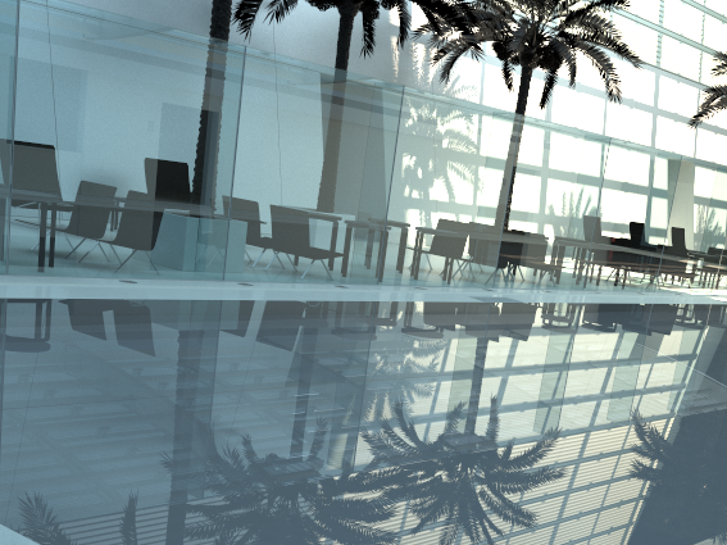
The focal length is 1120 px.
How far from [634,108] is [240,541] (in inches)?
1231

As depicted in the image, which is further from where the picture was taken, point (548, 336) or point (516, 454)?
point (548, 336)

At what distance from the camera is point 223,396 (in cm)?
753

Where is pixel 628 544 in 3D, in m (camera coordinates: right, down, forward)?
(1.32, 1.33, 5.37)

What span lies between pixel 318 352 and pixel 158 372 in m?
2.10

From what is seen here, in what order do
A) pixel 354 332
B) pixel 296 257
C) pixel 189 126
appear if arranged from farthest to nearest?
pixel 296 257 > pixel 189 126 > pixel 354 332

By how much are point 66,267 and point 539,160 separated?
28.8 feet

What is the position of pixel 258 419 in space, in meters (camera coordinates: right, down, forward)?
(-0.66, 0.91, 6.99)

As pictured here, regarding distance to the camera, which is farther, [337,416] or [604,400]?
[604,400]

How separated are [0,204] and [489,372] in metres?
5.05

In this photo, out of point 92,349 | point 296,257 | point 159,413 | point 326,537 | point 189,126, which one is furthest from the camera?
point 296,257

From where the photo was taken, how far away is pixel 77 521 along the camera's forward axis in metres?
4.70

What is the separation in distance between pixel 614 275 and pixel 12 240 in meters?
12.4

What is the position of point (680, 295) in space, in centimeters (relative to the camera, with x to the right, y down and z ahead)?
(635, 44, 2246)

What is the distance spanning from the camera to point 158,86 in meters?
12.6

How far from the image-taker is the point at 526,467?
6.68 meters

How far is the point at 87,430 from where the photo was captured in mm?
6212

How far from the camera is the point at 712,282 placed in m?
24.2

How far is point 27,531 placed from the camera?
4.50 meters

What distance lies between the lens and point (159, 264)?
12935 mm

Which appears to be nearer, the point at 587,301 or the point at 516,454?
the point at 516,454

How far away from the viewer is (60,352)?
8298mm

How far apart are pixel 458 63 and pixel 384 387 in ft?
65.1
